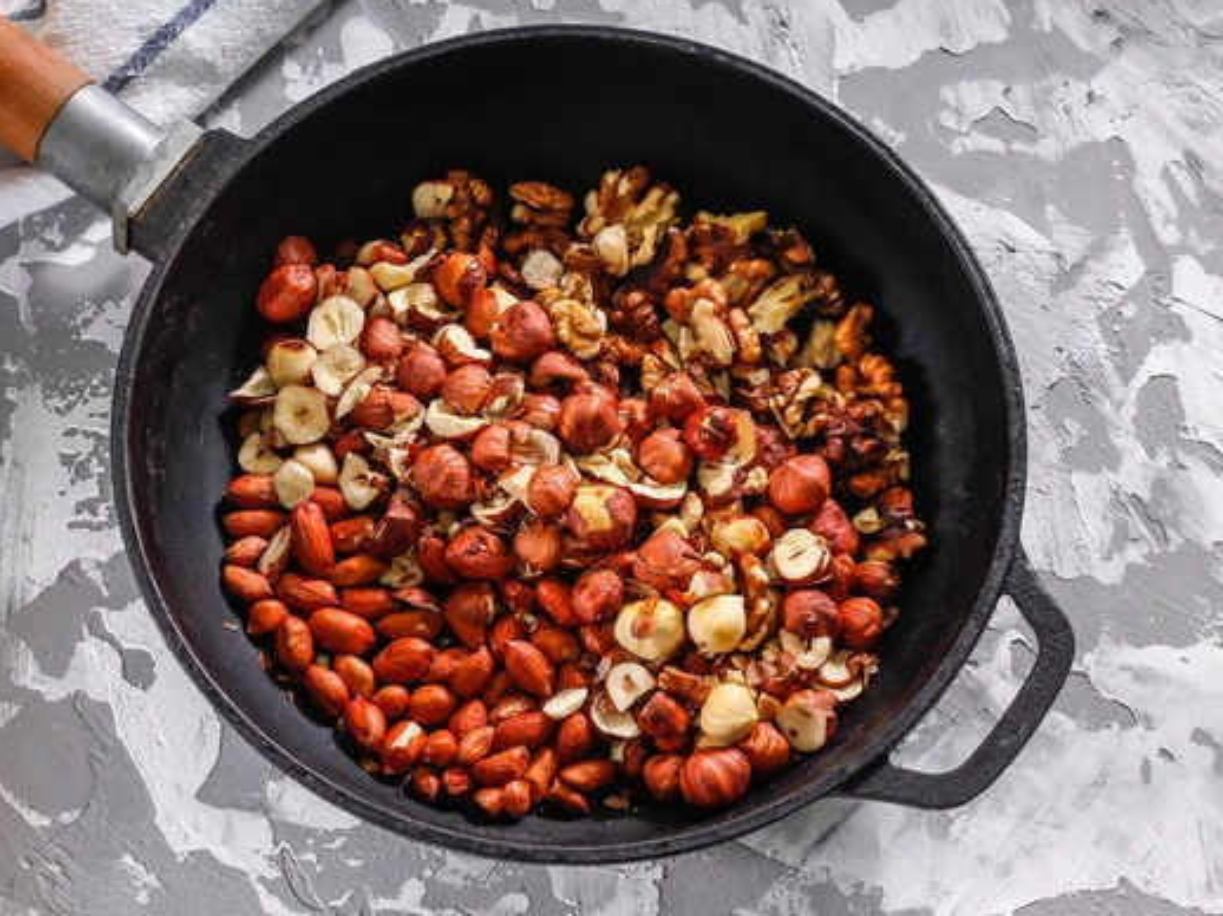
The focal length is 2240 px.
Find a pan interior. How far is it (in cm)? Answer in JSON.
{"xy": [565, 145], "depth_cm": 68.4}
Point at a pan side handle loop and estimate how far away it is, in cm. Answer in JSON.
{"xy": [1009, 721], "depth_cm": 60.2}
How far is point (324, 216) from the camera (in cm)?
67.5
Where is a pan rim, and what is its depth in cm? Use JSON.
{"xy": [494, 832], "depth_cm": 61.3}
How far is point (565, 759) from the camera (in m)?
0.620
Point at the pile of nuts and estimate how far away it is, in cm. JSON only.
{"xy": [567, 499], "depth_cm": 61.4}
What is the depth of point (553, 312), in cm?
64.6
